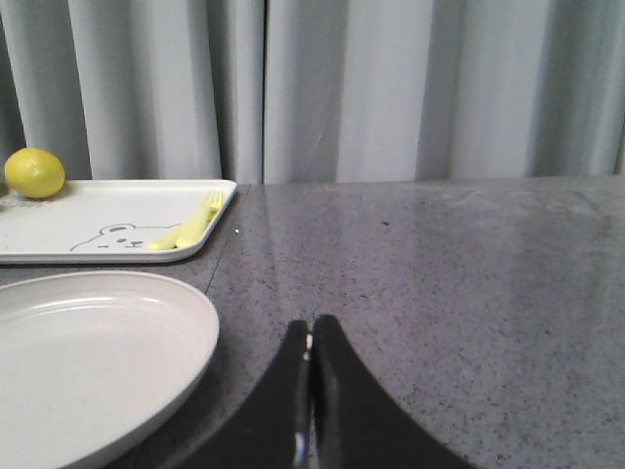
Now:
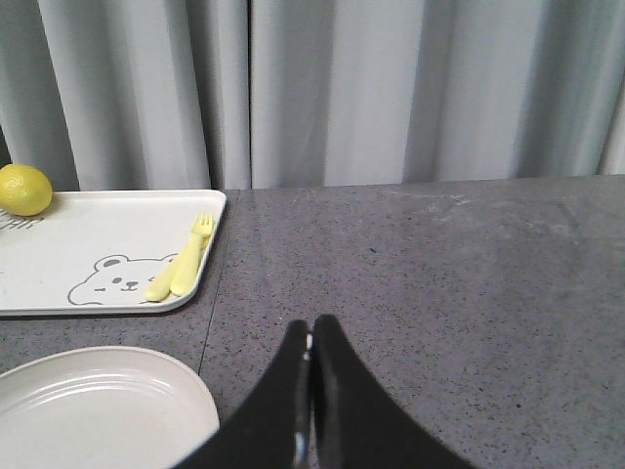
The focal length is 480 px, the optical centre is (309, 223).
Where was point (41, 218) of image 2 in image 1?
[51, 200]
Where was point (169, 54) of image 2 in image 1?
[187, 47]
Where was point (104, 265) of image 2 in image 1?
[110, 230]
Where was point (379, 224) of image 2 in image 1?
[392, 206]
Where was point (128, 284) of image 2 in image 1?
[132, 243]
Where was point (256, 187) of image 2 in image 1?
[267, 182]
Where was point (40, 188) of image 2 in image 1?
[53, 169]
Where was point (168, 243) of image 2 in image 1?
[176, 217]
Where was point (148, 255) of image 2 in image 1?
[156, 224]
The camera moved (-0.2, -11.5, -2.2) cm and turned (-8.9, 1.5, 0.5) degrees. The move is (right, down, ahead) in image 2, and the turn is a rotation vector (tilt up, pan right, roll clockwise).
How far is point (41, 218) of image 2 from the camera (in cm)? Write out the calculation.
Same point in image 1: (51, 200)
Lens distortion: small
Without the rotation = (51, 200) rotated by (8.9, -1.5, -0.5) degrees = (29, 126)
Shift in y = 126 − 218 = -92 px
Pixels from centre = 126 − 223 = -97 px
Depth = (focal length × move down − pixels from centre × move ahead) ÷ shift = (480 × (-11.5) − (-97) × (-2.2)) ÷ (-92) = (-5520 − 213.4) ÷ (-92) = -5733.4 ÷ (-92) = 62.3 cm
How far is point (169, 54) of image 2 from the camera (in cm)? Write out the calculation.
Same point in image 1: (187, 47)
Lens distortion: small
Without the rotation = (187, 47) rotated by (8.9, -1.5, -0.5) degrees = (162, -44)
Shift in y = -44 − 54 = -98 px
Pixels from centre = -44 − 223 = -267 px
Depth = (focal length × move down − pixels from centre × move ahead) ÷ shift = (480 × (-11.5) − (-267) × (-2.2)) ÷ (-98) = (-5520 − 587.4) ÷ (-98) = -6107.4 ÷ (-98) = 62.3 cm
